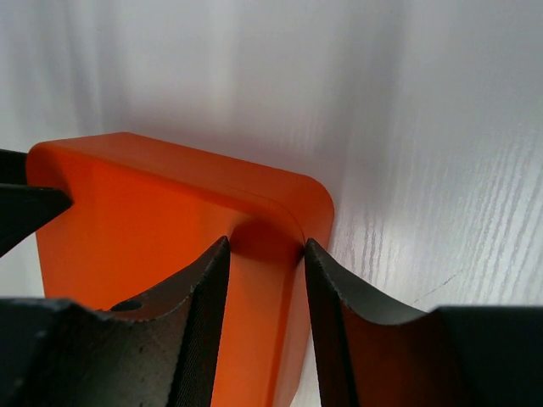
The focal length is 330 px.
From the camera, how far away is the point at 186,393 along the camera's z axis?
7.8cm

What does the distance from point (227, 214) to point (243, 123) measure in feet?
0.25

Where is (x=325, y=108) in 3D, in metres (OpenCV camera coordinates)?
(0.028, -0.051, 0.179)

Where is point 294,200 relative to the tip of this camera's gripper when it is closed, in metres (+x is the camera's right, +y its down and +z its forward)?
(0.013, -0.019, 0.008)

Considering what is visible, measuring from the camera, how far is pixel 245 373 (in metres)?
0.17

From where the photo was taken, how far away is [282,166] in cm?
20.0

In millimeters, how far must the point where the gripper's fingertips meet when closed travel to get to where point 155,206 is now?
60

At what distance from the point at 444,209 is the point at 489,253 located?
31 millimetres

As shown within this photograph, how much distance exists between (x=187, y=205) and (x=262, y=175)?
1.85 inches

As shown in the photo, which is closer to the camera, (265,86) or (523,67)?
(523,67)

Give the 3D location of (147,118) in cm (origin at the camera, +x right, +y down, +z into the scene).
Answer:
(-8.8, -5.9, 23.1)

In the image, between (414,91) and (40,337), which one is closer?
(40,337)

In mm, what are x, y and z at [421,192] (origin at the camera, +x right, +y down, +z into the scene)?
(77, -5, 172)

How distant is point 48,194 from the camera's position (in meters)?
0.18

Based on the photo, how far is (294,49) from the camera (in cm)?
17.7

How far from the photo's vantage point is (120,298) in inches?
7.77

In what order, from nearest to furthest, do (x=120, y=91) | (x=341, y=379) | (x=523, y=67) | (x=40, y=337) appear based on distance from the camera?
(x=40, y=337) < (x=341, y=379) < (x=523, y=67) < (x=120, y=91)

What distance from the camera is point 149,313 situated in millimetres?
65

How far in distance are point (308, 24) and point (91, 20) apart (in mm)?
158

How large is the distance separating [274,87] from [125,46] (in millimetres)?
112

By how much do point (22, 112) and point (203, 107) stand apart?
190mm

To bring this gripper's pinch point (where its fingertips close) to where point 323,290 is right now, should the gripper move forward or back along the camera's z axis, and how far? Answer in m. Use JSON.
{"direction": "back", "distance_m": 0.055}

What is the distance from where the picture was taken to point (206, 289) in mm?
94

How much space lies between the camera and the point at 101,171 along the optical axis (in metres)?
0.17

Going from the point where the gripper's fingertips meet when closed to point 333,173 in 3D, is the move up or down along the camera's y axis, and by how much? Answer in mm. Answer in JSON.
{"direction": "up", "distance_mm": 35}

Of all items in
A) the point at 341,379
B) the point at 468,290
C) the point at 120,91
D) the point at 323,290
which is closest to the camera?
the point at 341,379

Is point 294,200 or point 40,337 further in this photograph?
point 294,200
